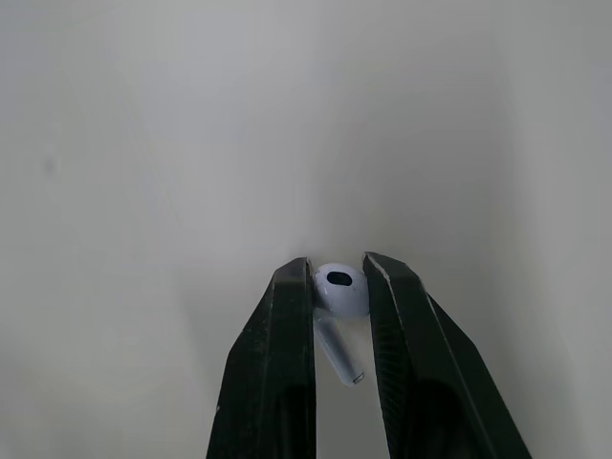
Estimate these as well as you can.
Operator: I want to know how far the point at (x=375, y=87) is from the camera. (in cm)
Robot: 9.8 cm
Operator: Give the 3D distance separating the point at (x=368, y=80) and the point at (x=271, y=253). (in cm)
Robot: 5.3 cm
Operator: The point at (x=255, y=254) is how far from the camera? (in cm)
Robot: 10.6 cm
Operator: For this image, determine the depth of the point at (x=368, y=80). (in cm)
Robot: 9.7 cm
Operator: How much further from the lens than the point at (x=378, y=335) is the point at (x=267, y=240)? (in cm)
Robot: 2.3 cm
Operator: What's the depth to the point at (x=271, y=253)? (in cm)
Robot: 10.5 cm
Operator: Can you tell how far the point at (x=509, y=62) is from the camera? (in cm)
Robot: 9.6 cm
